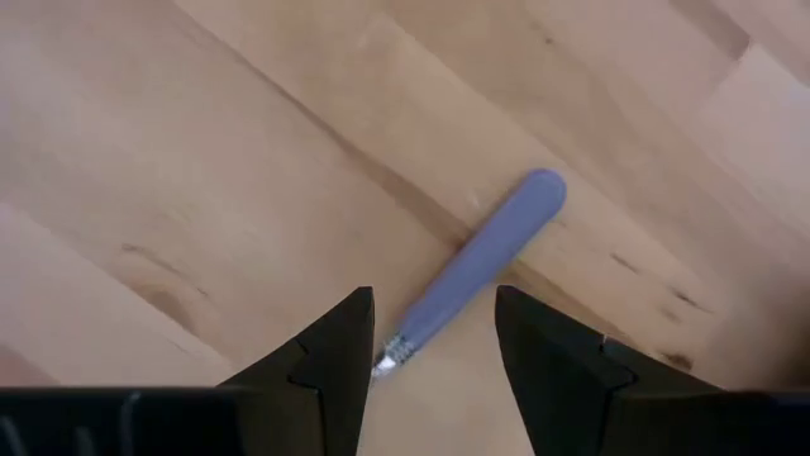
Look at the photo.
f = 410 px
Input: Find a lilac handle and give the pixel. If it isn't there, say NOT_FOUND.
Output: column 487, row 260
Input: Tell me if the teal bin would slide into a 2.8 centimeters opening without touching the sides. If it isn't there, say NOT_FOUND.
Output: NOT_FOUND
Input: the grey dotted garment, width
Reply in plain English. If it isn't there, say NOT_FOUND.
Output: NOT_FOUND
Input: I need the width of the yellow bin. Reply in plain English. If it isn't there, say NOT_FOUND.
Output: NOT_FOUND
